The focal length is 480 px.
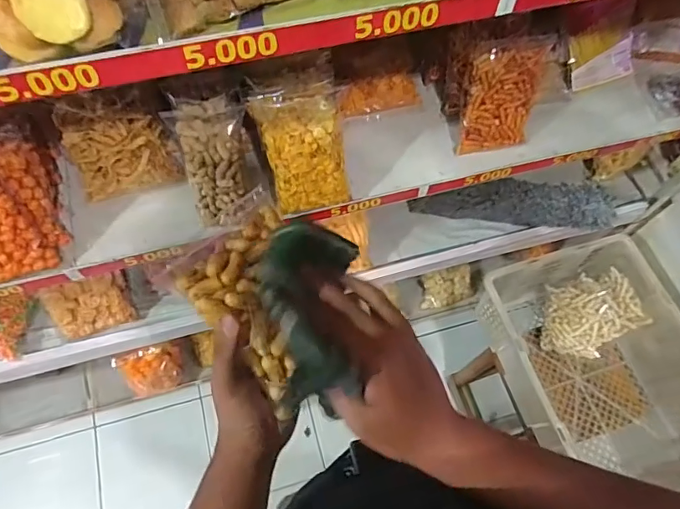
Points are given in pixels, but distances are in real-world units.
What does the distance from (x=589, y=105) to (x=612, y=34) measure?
127 mm

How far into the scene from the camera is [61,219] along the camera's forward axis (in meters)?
0.67

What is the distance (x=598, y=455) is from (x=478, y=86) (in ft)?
2.62

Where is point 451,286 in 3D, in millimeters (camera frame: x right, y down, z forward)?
(300, 86, 1295)

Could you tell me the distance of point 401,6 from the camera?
0.40 metres

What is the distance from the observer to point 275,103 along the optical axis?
58.6 centimetres

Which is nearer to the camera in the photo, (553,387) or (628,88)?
(628,88)

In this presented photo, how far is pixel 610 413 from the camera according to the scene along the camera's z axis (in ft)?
3.37

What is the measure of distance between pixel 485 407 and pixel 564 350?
0.52 metres

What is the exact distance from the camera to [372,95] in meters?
0.73

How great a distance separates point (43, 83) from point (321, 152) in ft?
1.02

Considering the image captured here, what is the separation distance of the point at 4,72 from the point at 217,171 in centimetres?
25.7

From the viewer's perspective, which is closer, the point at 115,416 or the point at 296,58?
the point at 296,58

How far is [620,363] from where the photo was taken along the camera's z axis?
42.48 inches

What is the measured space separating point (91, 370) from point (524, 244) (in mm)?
1096

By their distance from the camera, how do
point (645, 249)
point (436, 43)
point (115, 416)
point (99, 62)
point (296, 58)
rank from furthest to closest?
1. point (115, 416)
2. point (645, 249)
3. point (436, 43)
4. point (296, 58)
5. point (99, 62)

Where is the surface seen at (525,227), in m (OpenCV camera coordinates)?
(0.372, -0.055, 0.969)

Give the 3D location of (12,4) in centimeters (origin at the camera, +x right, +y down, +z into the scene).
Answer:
(-22.2, -16.9, 32.7)

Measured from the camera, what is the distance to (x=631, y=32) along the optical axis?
779mm

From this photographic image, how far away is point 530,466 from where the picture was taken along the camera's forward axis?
1.227 ft

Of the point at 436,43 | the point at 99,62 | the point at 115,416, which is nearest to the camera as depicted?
the point at 99,62

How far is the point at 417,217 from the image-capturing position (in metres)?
1.02
